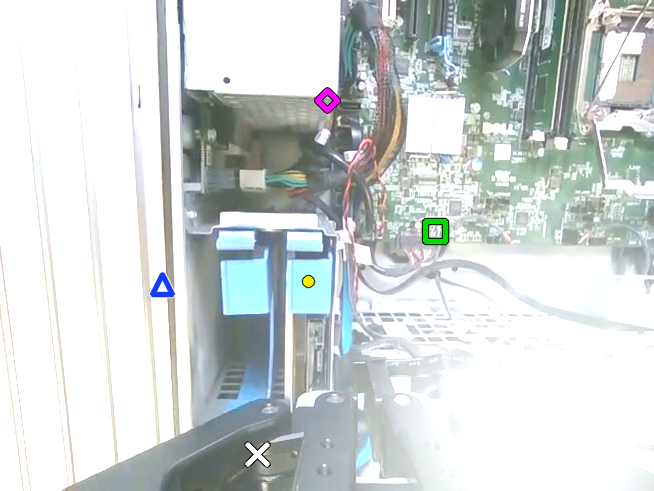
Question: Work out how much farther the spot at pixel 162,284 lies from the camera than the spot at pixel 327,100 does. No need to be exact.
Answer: around 16 cm

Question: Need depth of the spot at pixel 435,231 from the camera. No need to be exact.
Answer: around 33 cm

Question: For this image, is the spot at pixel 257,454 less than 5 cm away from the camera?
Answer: no

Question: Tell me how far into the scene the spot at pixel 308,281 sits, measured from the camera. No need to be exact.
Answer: around 19 cm

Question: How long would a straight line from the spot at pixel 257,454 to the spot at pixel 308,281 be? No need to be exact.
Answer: around 10 cm

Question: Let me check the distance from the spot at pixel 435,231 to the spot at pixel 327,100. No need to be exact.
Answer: around 18 cm

